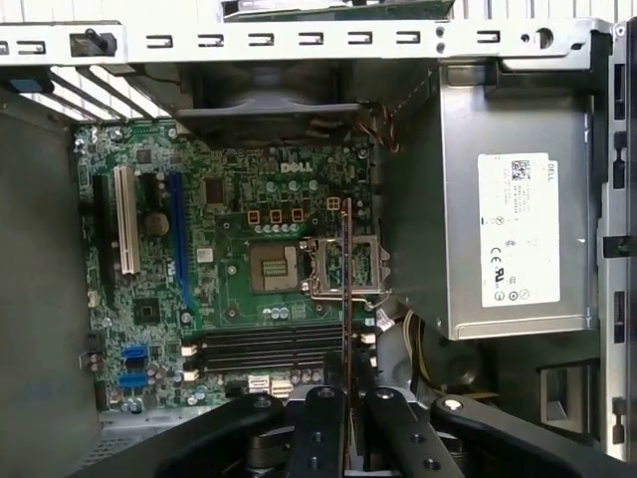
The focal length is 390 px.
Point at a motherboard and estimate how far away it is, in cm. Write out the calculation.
Position in the image: (213, 256)
Edges: (87, 269), (385, 258)
Size in the image = sqrt((385 - 87)^2 + (269 - 258)^2) = 298 px
True size: about 25.0 cm
Distance from the camera = focal length * true size / size in the image = 390 * 25.0 / 298 = 32.7 cm
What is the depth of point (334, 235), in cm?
33.2
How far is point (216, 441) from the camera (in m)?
0.093
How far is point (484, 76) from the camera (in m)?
0.193
